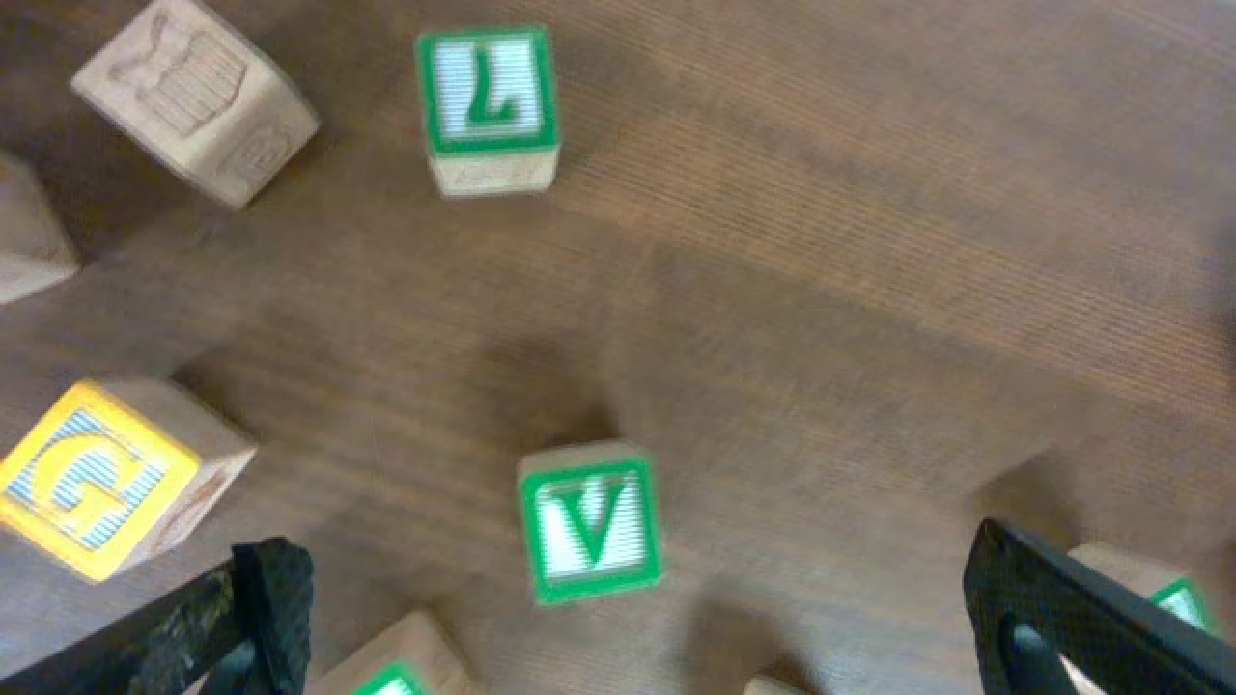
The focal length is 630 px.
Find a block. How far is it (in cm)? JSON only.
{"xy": [182, 83], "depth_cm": 13.5}
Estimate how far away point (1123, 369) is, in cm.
20.3
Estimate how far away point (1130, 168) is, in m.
0.207
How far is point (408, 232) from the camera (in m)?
0.171
